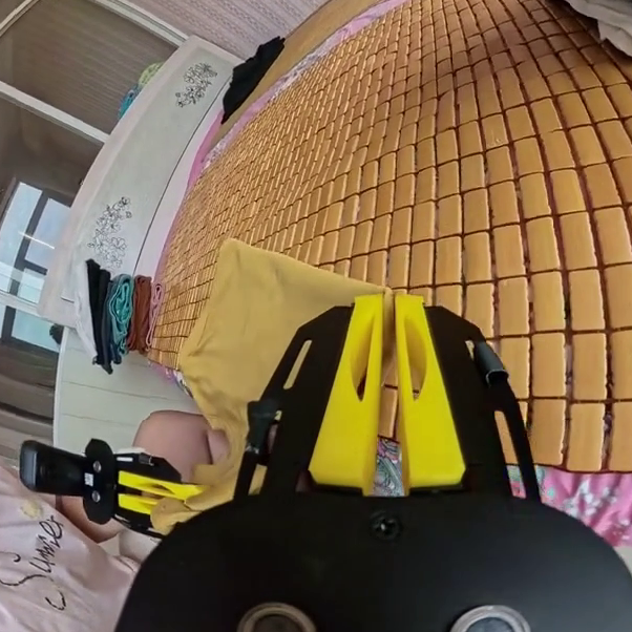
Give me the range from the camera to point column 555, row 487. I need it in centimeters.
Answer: approximately 12 centimeters
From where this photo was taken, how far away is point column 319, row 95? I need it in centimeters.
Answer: approximately 51 centimeters
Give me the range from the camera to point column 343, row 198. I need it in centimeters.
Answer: approximately 33 centimeters
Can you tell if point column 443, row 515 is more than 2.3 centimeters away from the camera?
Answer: yes
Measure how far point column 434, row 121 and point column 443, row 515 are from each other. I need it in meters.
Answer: approximately 0.33 meters
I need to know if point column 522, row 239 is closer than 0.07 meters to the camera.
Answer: no
